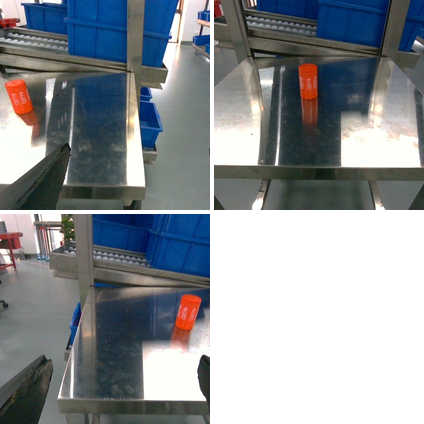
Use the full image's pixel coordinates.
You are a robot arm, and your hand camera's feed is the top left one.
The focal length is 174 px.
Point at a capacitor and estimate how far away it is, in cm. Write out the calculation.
Location: (19, 97)
Edges: (13, 80), (24, 113)
Span in the image = √((24 - 13)² + (113 - 80)²) = 35 px
Actual span ≈ 9.3 cm
Distance from the camera = focal length × actual span / span in the image = 174 × 9.3 / 35 = 46.2 cm
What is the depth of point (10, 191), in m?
0.064
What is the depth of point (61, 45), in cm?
104.3
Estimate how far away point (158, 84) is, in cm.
88.2
